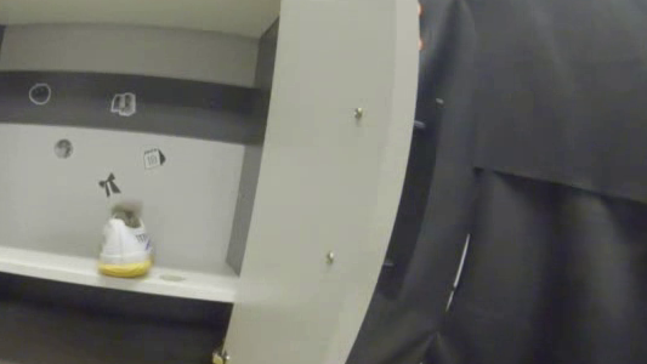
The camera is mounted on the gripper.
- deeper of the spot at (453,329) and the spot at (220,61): the spot at (453,329)
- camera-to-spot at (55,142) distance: 0.574 m
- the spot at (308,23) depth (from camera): 0.348 m
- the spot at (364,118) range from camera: 0.235 m
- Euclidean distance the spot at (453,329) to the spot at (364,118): 1.118 m
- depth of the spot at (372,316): 1.130 m
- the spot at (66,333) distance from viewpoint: 0.514 m
